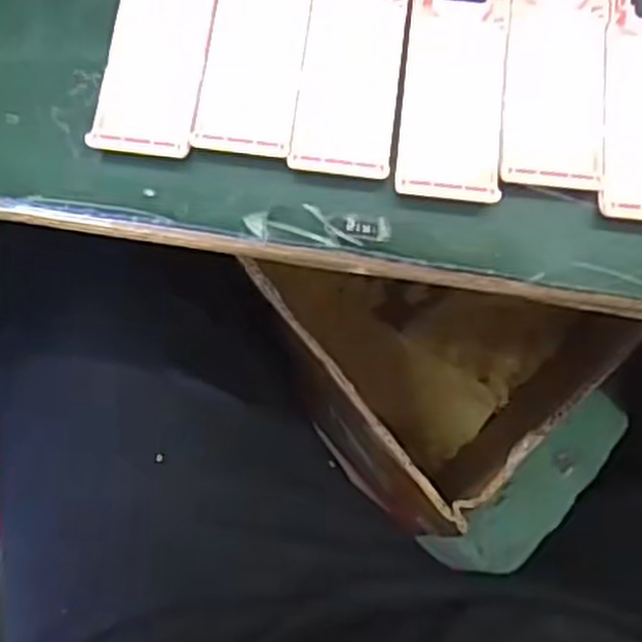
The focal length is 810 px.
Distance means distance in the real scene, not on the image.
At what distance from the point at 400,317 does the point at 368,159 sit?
2.207 feet

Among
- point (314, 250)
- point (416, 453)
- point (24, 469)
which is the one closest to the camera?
point (314, 250)

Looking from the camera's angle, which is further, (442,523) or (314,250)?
(442,523)

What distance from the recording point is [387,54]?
1.086 ft

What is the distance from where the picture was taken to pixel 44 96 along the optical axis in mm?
325

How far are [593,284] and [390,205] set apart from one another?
83mm

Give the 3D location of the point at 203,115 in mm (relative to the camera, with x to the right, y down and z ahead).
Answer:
(-46, -81, 317)

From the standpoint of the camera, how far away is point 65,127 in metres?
0.323

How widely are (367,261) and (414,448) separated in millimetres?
621

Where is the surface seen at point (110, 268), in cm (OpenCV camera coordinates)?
(-12.0, -3.0, 45.5)

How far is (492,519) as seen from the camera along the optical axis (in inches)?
39.05

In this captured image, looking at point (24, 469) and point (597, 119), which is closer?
point (597, 119)

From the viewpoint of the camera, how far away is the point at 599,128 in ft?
1.058

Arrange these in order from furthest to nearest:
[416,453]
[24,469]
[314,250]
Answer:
[416,453] → [24,469] → [314,250]

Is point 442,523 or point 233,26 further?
point 442,523

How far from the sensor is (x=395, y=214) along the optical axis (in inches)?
12.60

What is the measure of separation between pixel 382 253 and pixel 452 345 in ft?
2.196

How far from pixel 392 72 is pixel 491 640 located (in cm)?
25.2

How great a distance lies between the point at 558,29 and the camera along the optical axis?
33.3 centimetres

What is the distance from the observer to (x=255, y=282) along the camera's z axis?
0.514m

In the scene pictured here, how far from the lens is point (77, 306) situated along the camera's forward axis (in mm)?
460

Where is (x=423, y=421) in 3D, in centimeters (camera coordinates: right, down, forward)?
(11.4, 11.2, 91.3)

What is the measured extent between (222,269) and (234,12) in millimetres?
185
